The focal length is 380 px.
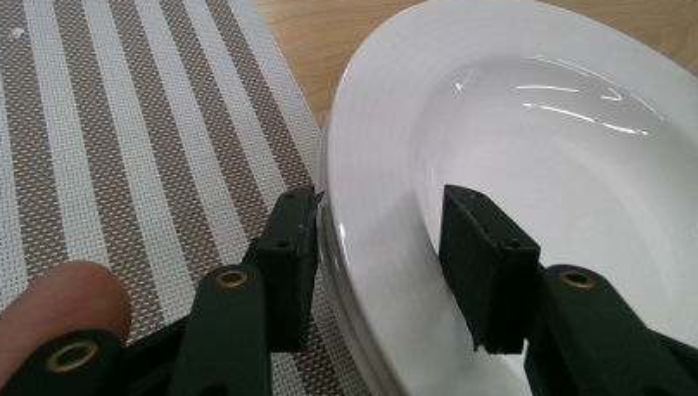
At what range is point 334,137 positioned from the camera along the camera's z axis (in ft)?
0.33

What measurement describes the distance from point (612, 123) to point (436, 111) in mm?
103

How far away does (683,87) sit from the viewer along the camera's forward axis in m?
0.18

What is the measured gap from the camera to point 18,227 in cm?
12.4

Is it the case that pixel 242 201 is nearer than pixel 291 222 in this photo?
No

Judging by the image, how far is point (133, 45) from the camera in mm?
171

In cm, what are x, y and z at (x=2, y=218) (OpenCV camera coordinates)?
(-11.6, 0.7, 12.4)

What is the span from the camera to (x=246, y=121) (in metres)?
0.17

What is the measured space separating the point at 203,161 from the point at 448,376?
120 mm

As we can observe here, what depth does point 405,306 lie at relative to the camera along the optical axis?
8.5 cm

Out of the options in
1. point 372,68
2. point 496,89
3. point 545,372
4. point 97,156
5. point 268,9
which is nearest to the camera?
point 545,372

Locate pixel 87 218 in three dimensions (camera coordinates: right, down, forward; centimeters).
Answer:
(-9.2, 0.7, 13.1)

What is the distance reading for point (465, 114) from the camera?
156mm

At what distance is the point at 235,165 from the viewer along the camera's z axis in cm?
15.6

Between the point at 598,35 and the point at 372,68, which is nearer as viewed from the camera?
the point at 372,68

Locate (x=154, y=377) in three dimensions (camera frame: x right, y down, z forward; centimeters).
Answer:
(-3.0, 2.8, 5.8)

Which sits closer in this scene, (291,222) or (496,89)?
(291,222)

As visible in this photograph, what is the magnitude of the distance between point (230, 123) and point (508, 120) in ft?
0.41

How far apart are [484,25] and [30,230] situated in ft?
0.62

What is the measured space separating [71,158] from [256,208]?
0.233ft

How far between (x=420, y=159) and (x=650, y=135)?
0.13m

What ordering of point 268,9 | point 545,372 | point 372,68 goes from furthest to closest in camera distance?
point 268,9 → point 372,68 → point 545,372

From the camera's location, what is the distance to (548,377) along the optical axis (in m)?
0.06
